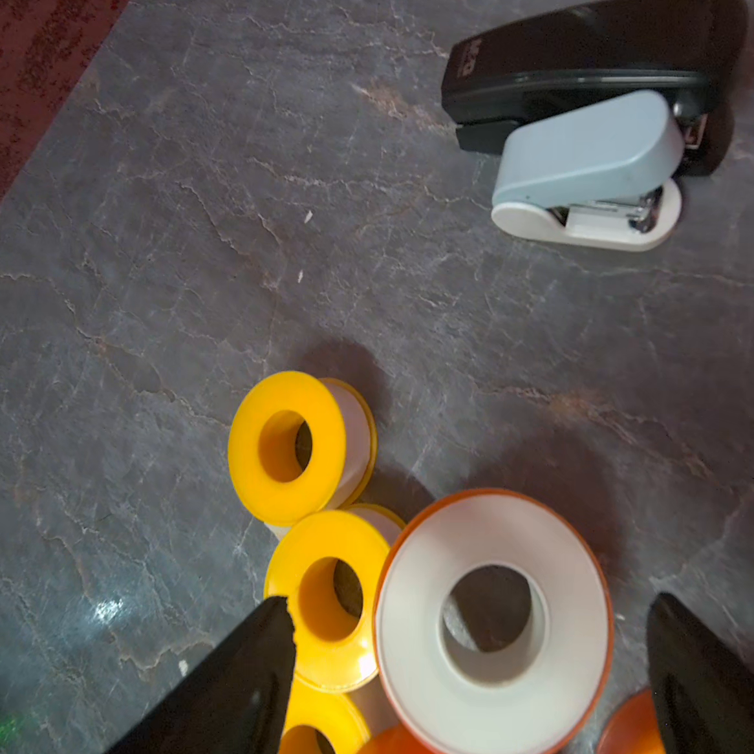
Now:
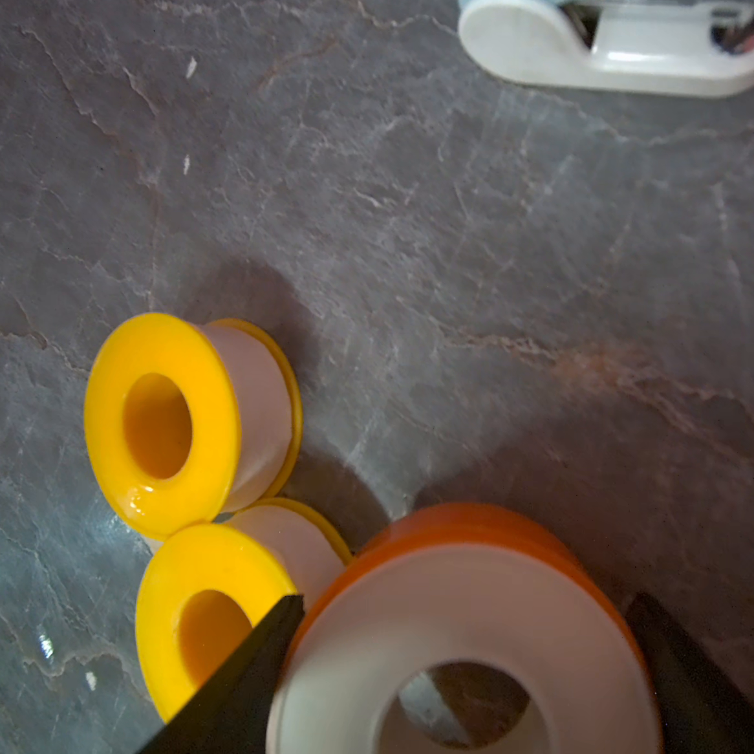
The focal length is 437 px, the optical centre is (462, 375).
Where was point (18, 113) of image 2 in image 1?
[171, 238]
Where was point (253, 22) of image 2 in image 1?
[353, 193]
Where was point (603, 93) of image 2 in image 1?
[573, 246]
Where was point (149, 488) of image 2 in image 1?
[276, 490]
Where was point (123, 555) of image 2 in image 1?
[224, 557]
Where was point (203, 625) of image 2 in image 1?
[312, 589]
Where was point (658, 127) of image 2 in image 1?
[605, 266]
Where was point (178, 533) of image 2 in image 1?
[303, 519]
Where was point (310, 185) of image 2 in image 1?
[389, 292]
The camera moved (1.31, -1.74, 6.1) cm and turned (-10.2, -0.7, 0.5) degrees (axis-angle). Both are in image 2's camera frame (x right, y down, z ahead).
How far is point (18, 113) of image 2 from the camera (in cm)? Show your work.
Same point in image 1: (171, 238)
Lens distortion: small, but non-square pixels can throw off triangulation
Depth: about 17.4 cm
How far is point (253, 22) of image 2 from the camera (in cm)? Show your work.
Same point in image 1: (353, 193)
Lens distortion: small, but non-square pixels can throw off triangulation
Depth: about 13.3 cm
